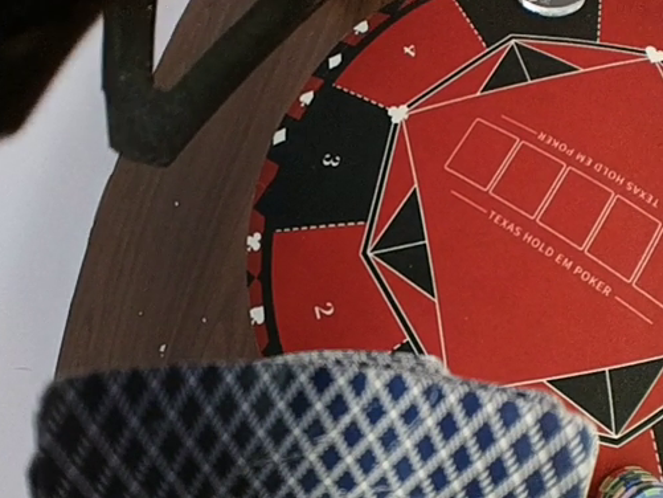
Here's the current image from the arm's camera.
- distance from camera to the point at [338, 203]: 331 mm
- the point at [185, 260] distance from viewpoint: 386 mm
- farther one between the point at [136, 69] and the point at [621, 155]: The point at [621, 155]
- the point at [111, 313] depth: 417 mm
